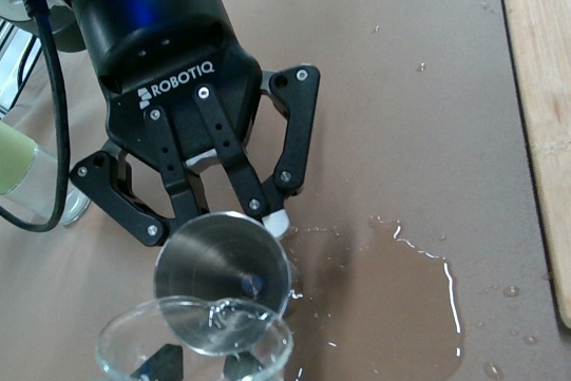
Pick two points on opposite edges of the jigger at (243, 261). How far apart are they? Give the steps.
Physical size ≈ 5.0 cm
Opposite edges: (161, 250), (290, 268)
Apparent size = √((290 − 161)² + (268 − 250)²) = 130 px
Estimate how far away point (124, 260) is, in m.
0.410
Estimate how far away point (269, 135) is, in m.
0.370
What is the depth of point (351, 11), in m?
0.383
